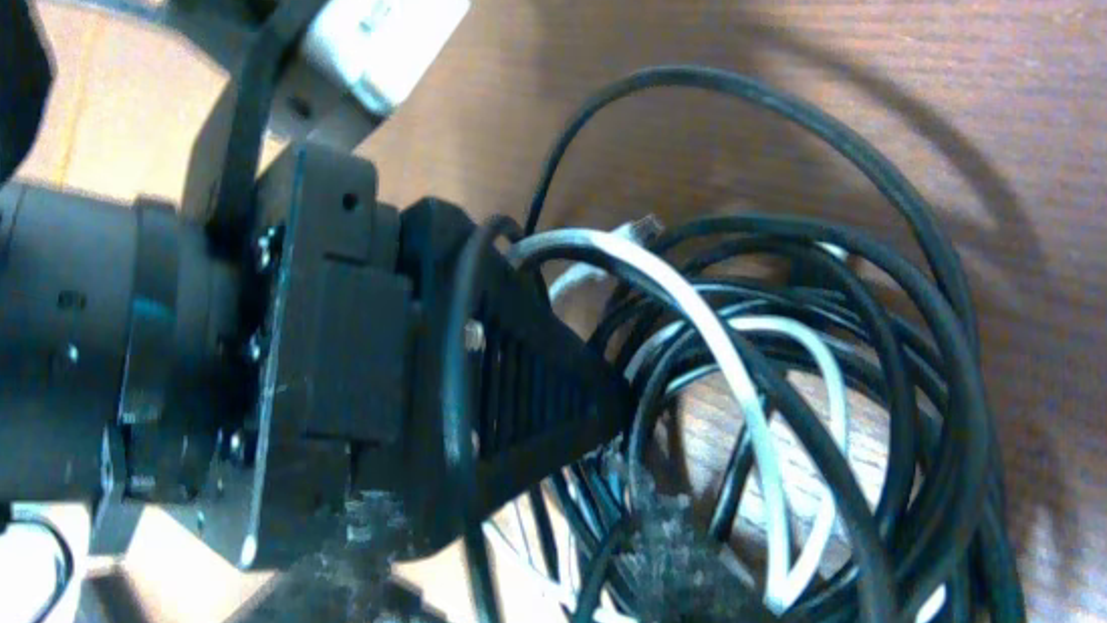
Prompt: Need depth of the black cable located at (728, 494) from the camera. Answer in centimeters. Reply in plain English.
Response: It's about 15.8 cm away.

